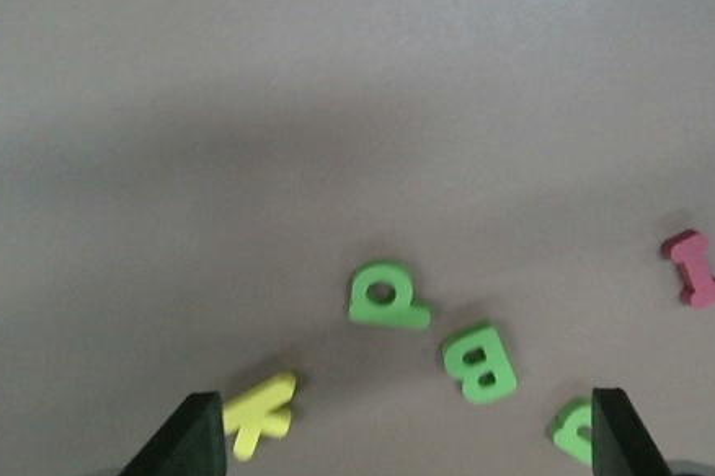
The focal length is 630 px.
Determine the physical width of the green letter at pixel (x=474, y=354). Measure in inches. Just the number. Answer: 0.9
